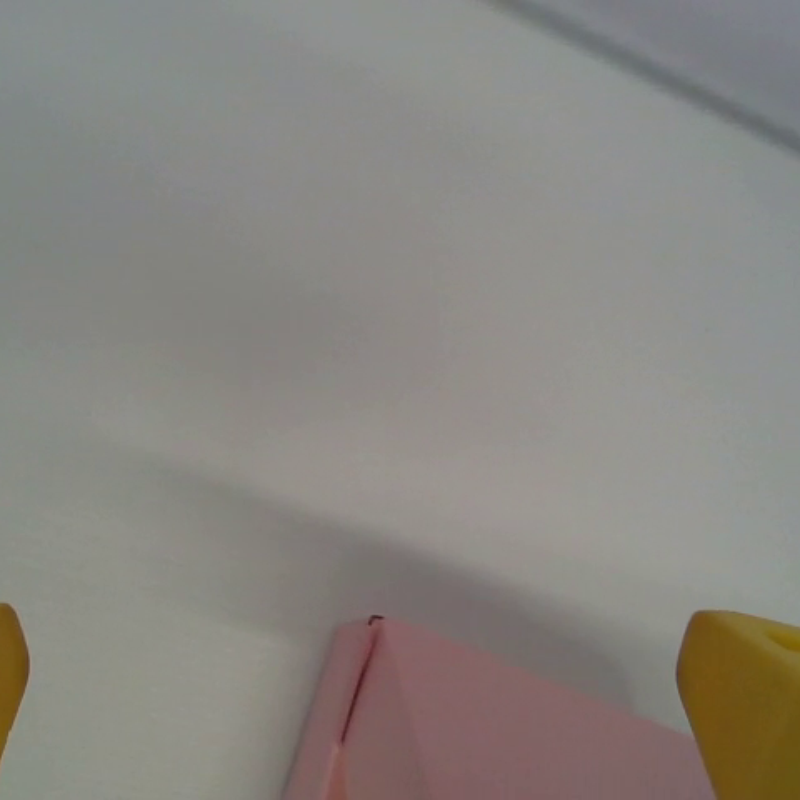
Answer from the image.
Depth-wise, along the approach, the pink box seen at [409, 720] lies in front of the fingers by 86 mm.
In image space, the end effector points at the pink box seen at [409, 720] after moving down.
To line the gripper up with the pink box seen at [409, 720], it needs to move 16 mm right.
